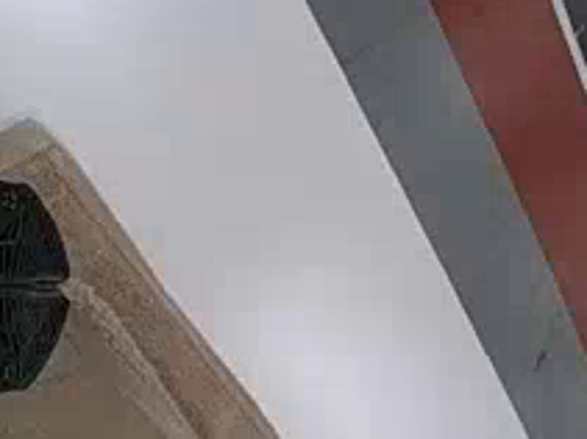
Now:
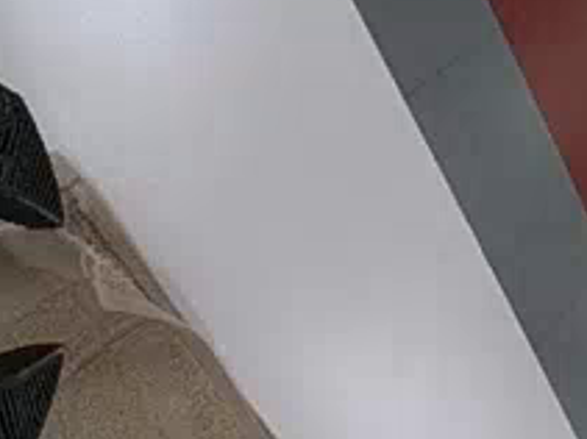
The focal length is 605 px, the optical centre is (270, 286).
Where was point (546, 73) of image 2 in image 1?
[472, 45]
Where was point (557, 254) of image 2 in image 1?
[484, 219]
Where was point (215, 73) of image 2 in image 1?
[167, 45]
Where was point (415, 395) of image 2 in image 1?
[357, 343]
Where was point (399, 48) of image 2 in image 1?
[331, 19]
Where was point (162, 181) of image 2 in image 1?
[122, 148]
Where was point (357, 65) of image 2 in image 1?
[298, 38]
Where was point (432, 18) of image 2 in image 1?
out of view
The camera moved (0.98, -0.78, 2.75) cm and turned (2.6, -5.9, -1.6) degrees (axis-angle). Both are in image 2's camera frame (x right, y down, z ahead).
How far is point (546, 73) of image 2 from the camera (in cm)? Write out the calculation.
Same point in image 1: (472, 45)
Lens distortion: small
Without the rotation = (472, 45) rotated by (-2.6, 5.9, 1.6) degrees = (546, 74)
Shift in y = 74 - 73 = 1 px, too small to triangulate
Depth ≈ 194.4 cm
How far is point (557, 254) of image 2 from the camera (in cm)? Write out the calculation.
Same point in image 1: (484, 219)
Lens distortion: small
Without the rotation = (484, 219) rotated by (-2.6, 5.9, 1.6) degrees = (558, 252)
Shift in y = 252 - 254 = -2 px, too small to triangulate
Depth ≈ 186.0 cm
